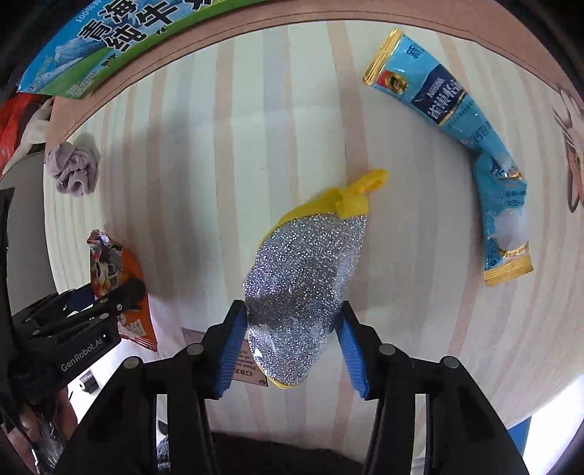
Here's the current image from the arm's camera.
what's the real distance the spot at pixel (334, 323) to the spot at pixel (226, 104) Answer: Looks like 0.151 m.
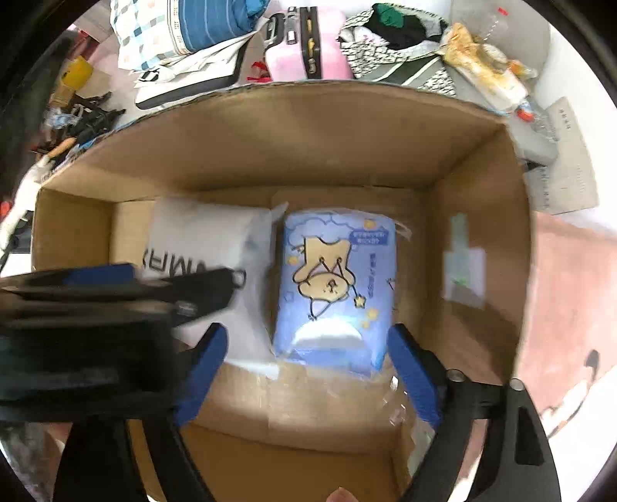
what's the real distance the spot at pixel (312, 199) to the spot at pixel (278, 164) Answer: Looks like 0.044 m.
